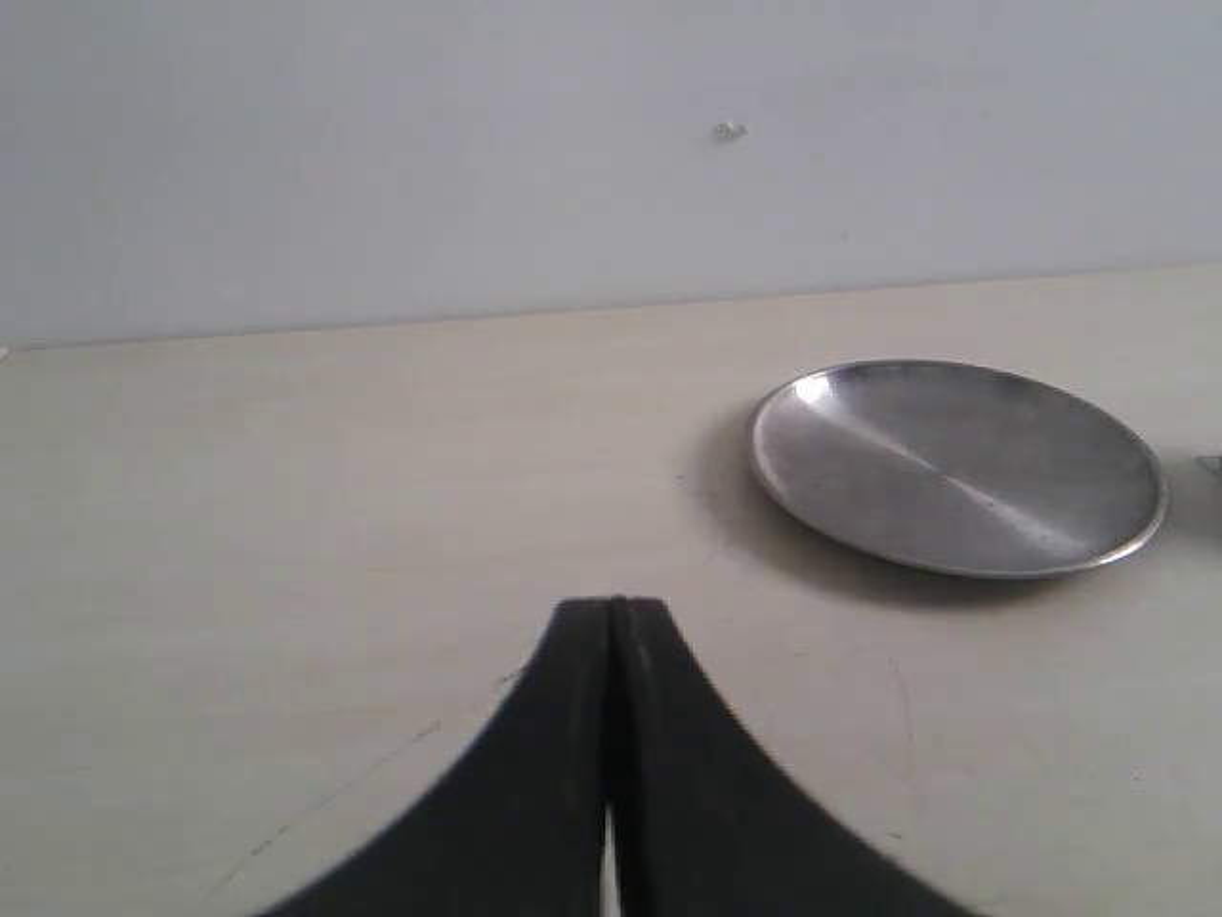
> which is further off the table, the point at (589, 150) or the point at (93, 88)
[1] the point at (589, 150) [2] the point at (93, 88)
[2]
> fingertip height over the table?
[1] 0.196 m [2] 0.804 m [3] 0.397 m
[1]
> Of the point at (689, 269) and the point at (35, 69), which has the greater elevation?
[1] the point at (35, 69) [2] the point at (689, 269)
[1]
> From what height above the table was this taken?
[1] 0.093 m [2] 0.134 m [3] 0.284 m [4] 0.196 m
[3]
